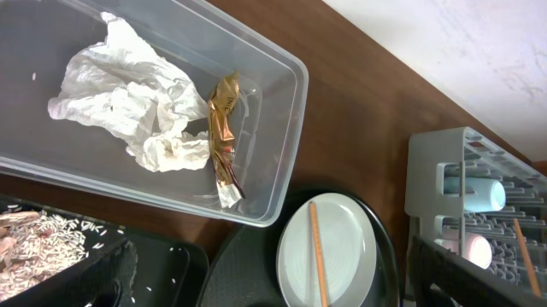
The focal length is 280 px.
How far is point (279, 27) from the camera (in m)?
0.437
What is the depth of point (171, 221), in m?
0.319
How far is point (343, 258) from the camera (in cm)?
43.6
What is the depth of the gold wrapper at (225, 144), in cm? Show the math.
Physical span ≈ 15.1 cm
Edge pixels: (222, 79), (228, 206)
Apparent span = √((228 − 222)² + (206 − 79)²) = 127 px
Depth = focal length × physical span ÷ apparent span = 280 × 15.1 ÷ 127 = 33.3 cm
